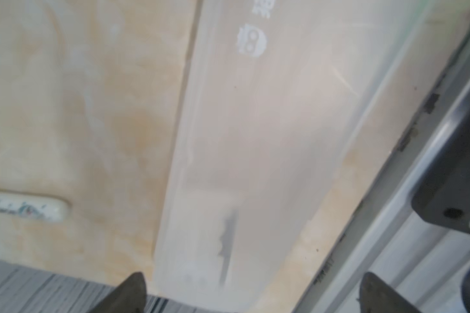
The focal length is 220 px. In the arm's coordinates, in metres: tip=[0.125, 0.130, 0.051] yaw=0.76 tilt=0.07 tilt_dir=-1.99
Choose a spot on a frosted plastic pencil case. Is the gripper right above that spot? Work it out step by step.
Frosted plastic pencil case: pixel (263, 119)
Where the gripper would land: (248, 205)
Offset right in the picture: about 0.006 m
Offset up in the picture: about 0.052 m
Picture right, in the arm's axes = (cos(yaw), sin(yaw)) = (cos(0.76), sin(0.76)) = (0.725, 0.689)
Picture up, in the arm's axes = (-sin(yaw), cos(yaw)) = (-0.689, 0.725)
Move = offset right * picture right + offset up * picture up = 0.006 * (0.725, 0.689) + 0.052 * (-0.689, 0.725) = (-0.031, 0.042) m
Target = tip + move = (0.125, 0.130) + (-0.031, 0.042) = (0.094, 0.172) m
Length of the move = sqrt((-0.031)^2 + 0.042^2) = 0.052 m
Lined up (within 0.02 m)? 0.052 >= 0.02, so no
